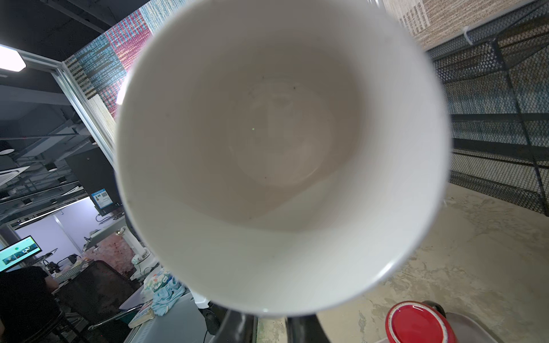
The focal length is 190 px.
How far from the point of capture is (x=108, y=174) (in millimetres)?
803

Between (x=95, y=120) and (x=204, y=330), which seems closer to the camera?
(x=204, y=330)

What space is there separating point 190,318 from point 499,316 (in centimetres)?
78.8

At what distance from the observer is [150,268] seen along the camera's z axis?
47.39 inches

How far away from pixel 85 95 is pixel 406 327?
106.0 cm

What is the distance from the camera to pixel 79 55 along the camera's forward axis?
0.656 m

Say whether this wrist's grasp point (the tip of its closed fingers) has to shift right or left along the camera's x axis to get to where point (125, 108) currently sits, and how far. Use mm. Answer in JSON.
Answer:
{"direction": "left", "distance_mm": 40}

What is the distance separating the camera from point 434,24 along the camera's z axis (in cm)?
48.9

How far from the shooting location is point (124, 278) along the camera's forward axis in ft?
5.767

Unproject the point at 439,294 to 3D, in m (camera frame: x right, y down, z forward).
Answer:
(0.331, 0.228, 0.378)

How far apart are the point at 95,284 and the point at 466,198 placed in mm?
2471

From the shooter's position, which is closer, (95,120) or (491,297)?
(491,297)

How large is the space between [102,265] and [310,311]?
2385 mm

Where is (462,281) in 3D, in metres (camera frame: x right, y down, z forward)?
(0.377, 0.204, 0.378)

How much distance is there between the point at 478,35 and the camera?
0.383 metres

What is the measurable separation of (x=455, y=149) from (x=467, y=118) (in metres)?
0.104

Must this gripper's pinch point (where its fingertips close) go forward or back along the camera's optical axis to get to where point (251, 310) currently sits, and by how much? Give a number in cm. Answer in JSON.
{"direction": "back", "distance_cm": 3.9}

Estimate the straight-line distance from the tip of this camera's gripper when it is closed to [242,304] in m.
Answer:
0.041

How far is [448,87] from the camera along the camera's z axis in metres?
0.526

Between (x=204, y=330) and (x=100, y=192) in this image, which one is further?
(x=100, y=192)

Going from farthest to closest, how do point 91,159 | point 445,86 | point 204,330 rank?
point 91,159 → point 204,330 → point 445,86

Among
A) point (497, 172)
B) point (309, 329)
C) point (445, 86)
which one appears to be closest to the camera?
point (309, 329)

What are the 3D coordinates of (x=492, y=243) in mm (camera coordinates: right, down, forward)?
(471, 147, 409)

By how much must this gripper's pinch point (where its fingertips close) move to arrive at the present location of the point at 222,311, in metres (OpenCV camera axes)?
(-0.120, 0.270, 0.372)

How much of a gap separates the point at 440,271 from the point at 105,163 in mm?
1137

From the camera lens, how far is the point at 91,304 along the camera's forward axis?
150.9cm

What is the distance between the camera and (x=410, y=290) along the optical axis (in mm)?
410
